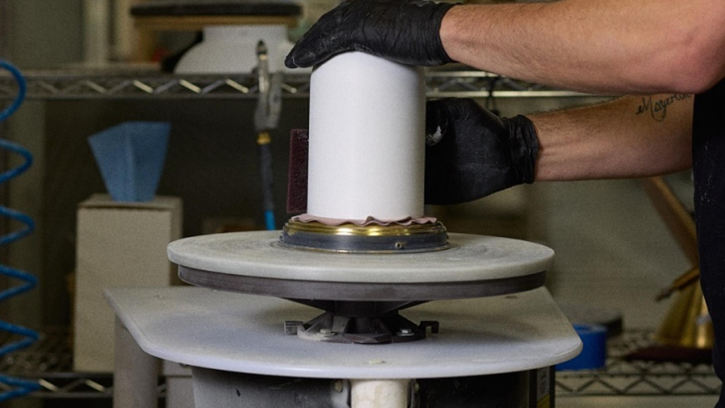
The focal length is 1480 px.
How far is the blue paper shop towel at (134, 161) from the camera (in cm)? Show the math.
Opposite edges: (88, 141), (168, 141)
Actual span ≈ 13.7 cm
Apparent span = 168 − 88 = 80 px
Distance = focal length × actual span / apparent span = 1480 × 13.7 / 80 = 253.4 cm
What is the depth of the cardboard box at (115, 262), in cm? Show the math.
Opposite edges: (105, 193), (98, 372)
Actual span ≈ 29.0 cm
Apparent span = √((105 − 98)² + (372 − 193)²) = 179 px
Distance = focal length × actual span / apparent span = 1480 × 29.0 / 179 = 239.8 cm
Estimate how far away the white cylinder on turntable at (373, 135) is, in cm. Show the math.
Opposite edges: (361, 52), (361, 221)
Actual span ≈ 17.3 cm
Apparent span = 221 − 52 = 169 px
Distance = focal length × actual span / apparent span = 1480 × 17.3 / 169 = 151.5 cm
